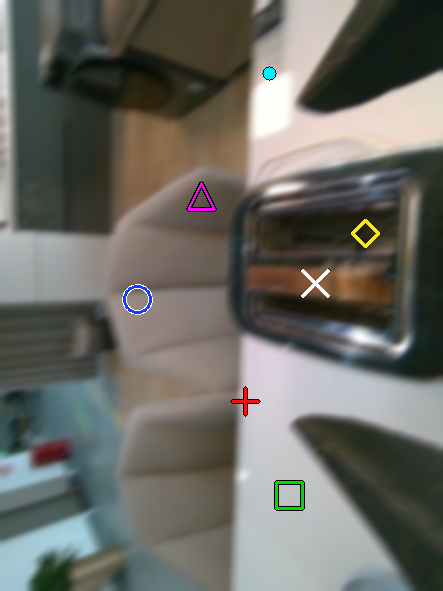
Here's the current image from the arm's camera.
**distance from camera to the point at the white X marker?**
About 25.5 cm

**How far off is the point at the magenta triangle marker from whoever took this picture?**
About 83.5 cm

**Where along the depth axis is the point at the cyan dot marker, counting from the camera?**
About 62.0 cm

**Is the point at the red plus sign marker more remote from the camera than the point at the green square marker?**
Yes

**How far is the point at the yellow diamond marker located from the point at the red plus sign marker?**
About 41.2 cm

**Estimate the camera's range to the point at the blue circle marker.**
About 85.4 cm

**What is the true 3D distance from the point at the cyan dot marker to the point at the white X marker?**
About 52.0 cm

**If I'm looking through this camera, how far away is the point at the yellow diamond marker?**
About 43.7 cm

